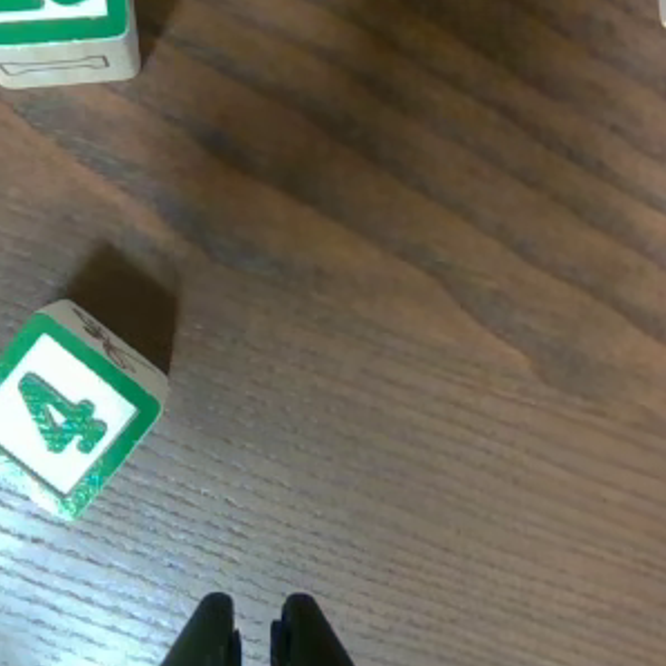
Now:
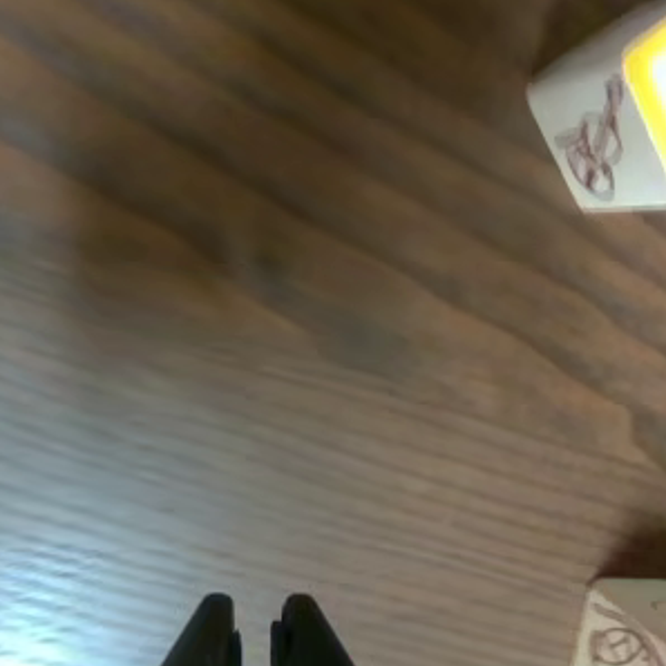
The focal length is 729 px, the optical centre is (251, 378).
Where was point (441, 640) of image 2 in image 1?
[630, 638]
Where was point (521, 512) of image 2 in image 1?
out of view
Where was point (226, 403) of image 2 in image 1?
[458, 418]
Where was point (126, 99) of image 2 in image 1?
[393, 163]
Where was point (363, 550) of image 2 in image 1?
[565, 552]
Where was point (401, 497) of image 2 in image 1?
[601, 506]
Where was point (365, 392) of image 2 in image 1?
[576, 413]
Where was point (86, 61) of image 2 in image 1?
[364, 132]
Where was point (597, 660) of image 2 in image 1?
out of view
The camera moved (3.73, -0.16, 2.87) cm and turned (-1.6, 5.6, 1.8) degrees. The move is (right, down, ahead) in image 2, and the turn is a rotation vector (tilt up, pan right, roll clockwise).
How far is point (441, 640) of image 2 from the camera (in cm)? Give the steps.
Same point in image 1: (630, 638)
Lens distortion: small
With the camera's turn undone = (630, 638) rotated by (1.6, -5.6, -1.8) degrees = (548, 594)
Parallax in x = 548 - 441 = 107 px
Pixels from centre = 548 - 251 = 297 px
Depth = (focal length × move right - pixels from centre × move ahead) / parallax = (729 × 3.73 - 297 × 2.87) / 107 = (2719.17 - 852.39) / 107 = 1866.78 / 107 = 17.4 cm
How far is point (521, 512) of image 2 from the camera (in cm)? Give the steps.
Same point in image 1: out of view, so can't triangulate
Depth ≈ 16.6 cm
